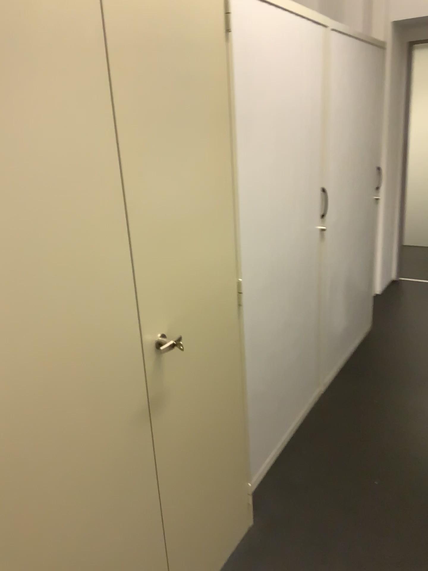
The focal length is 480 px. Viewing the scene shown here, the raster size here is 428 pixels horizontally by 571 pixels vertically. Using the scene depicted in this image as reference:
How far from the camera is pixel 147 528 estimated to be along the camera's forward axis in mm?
1265

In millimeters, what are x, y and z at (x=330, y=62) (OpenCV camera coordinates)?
(535, -992, 2178)

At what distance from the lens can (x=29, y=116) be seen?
821mm

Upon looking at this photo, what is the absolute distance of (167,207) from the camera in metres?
1.18

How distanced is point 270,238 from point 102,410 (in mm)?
1029

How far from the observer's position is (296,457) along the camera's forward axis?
218cm

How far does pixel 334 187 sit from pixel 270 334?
94 centimetres

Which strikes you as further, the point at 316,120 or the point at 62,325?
the point at 316,120

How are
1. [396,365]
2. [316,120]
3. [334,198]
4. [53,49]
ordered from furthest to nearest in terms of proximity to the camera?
[396,365] > [334,198] > [316,120] > [53,49]

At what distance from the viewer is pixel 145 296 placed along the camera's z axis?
3.78 feet

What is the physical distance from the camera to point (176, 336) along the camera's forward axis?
1244 millimetres

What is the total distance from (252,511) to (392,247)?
10.3ft

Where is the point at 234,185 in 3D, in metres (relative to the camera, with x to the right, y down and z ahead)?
(0.06, -0.28, 1.43)

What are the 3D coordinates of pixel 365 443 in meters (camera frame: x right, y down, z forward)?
(0.72, 0.78, 2.24)

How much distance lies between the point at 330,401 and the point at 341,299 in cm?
61

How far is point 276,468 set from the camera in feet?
6.94

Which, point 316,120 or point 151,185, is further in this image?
point 316,120

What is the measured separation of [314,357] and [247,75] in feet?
5.01

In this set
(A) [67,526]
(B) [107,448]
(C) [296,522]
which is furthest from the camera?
(C) [296,522]

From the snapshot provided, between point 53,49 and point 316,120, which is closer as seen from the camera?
point 53,49

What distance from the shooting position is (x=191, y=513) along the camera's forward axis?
1456 mm

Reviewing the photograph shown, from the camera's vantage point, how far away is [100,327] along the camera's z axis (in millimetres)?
1032

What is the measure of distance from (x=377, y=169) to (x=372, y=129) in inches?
27.7
